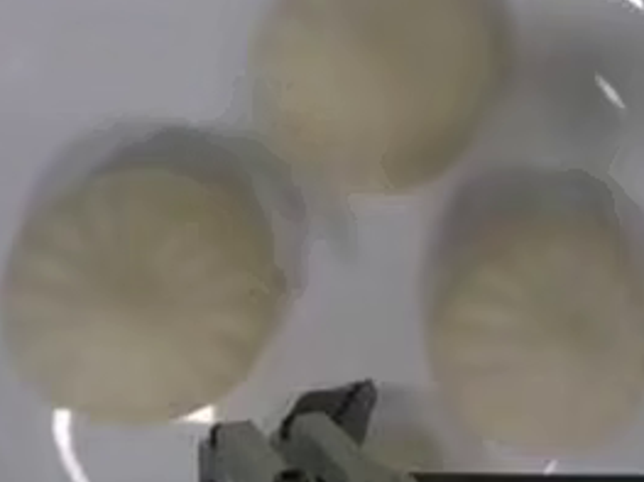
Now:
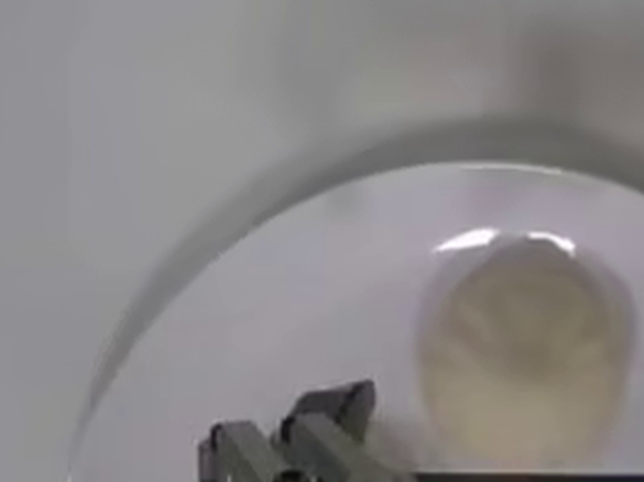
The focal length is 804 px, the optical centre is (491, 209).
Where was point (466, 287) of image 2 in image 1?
out of view
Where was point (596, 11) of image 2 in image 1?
out of view
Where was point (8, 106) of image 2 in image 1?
out of view
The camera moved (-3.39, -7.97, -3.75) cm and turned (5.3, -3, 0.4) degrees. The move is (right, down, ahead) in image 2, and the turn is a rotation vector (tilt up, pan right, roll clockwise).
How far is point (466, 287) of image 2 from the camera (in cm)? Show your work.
Match in image 1: out of view, so can't triangulate
Depth: about 30.8 cm
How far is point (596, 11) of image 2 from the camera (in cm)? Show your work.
Match in image 1: out of view, so can't triangulate
Depth: about 33.7 cm
